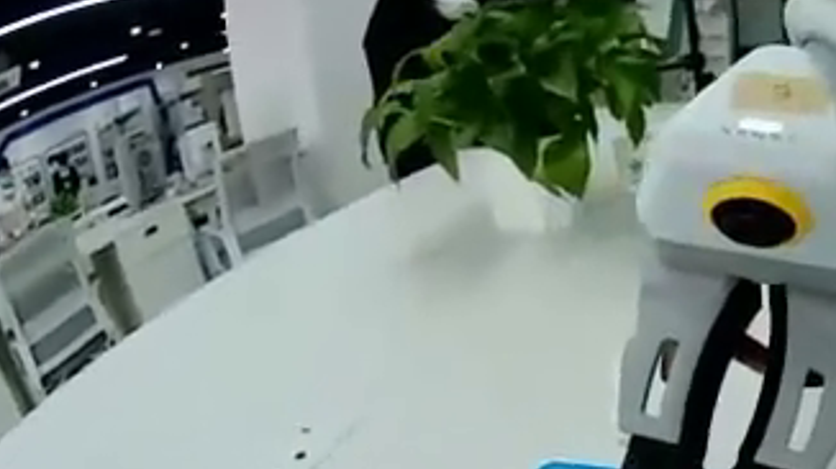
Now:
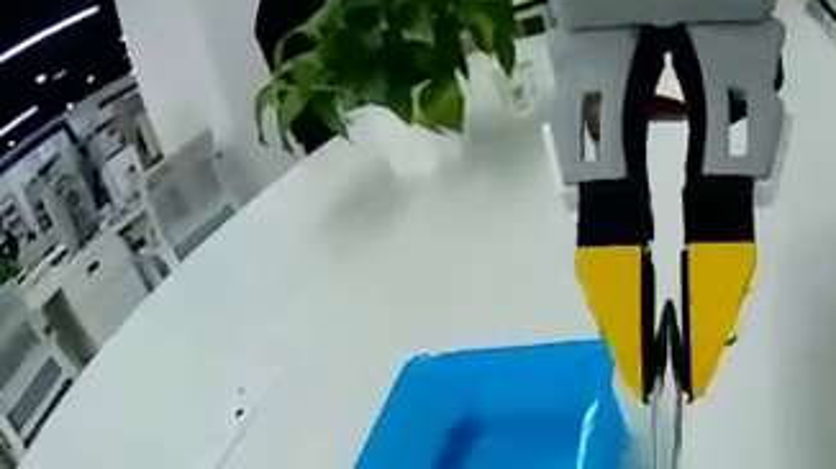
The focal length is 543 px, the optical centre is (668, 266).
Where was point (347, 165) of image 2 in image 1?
[445, 203]
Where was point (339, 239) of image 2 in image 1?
[431, 282]
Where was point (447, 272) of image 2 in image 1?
[559, 351]
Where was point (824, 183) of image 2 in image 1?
out of view
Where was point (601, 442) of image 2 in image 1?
out of view
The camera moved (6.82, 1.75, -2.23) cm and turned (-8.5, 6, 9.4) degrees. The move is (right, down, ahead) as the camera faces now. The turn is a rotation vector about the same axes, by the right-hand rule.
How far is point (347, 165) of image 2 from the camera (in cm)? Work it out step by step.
In image 1: (445, 203)
Lens distortion: too large to triangulate
Depth by eye ≈ 87.4 cm
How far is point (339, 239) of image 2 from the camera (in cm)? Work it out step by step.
In image 1: (431, 282)
Lens distortion: too large to triangulate
Depth by eye ≈ 58.3 cm
